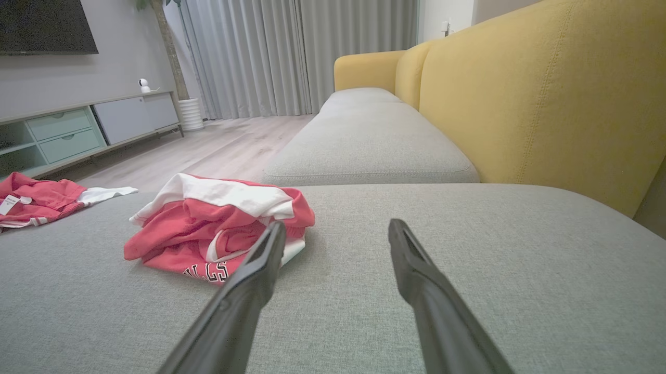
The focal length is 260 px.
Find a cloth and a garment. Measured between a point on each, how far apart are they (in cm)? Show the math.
Cloth: pixel (239, 225), depth ≈ 24.3 cm
Garment: pixel (218, 229), depth ≈ 25.0 cm
Gap across the image ≈ 2.4 cm
Depth gap = 25.0 - 24.3 = 0.7 cm
Straight-line distance = √(gap across the image² + depth gap²) = √(2.4² + 0.7²) = 2.5 cm
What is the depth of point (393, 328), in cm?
19.5
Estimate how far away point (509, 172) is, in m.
0.564
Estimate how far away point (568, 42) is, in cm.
42.0
